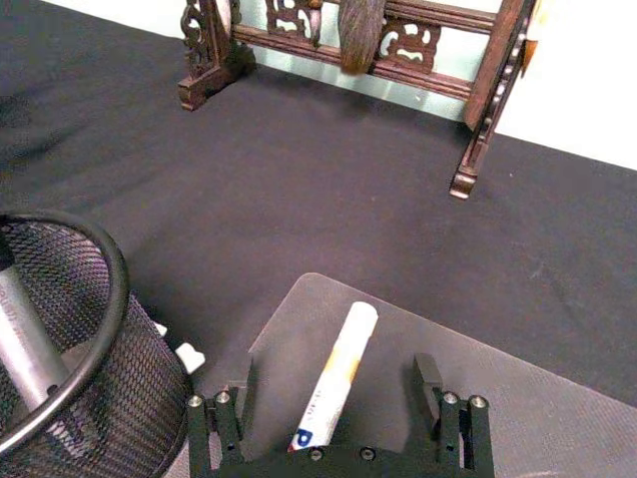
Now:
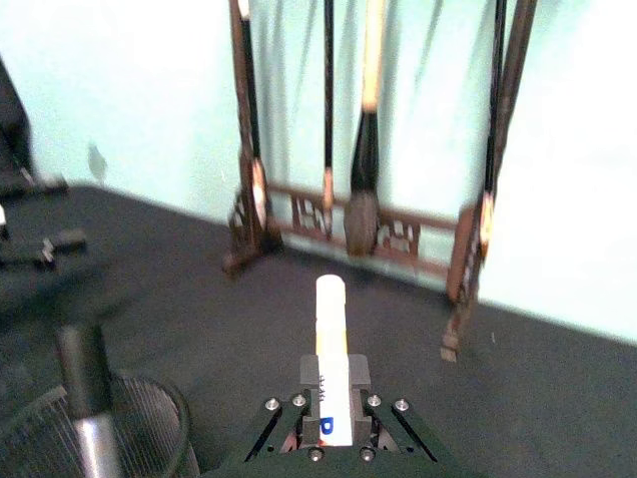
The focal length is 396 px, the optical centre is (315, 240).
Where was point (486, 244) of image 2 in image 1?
[534, 43]
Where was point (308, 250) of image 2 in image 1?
[289, 68]
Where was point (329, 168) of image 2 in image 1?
out of view
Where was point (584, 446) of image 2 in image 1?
[609, 290]
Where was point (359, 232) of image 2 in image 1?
[358, 32]
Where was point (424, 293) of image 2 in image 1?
[432, 121]
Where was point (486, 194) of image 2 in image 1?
out of view
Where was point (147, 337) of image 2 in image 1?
[89, 177]
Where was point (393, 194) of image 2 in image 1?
out of view
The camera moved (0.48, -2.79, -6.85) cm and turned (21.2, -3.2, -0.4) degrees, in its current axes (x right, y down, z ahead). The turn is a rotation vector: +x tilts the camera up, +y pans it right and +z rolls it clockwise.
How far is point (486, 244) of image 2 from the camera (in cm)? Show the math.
In image 1: (534, 43)
Lens distortion: small
Without the rotation = (534, 43) rotated by (-21.2, 3.2, 0.4) degrees = (540, 202)
Parallax in x = 540 − 486 = 54 px
Pixels from centre = 540 − 315 = 225 px
Depth = (focal length × move right − pixels from centre × move ahead) / parallax = (396 × 0.48 − 225 × (-6.85)) / 54 = (190.08 − (-1541.25)) / 54 = 1731.33 / 54 = 32.1 cm
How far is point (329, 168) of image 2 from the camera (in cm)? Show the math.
In image 1: out of view, so can't triangulate
Estimated depth ≈ 37.1 cm
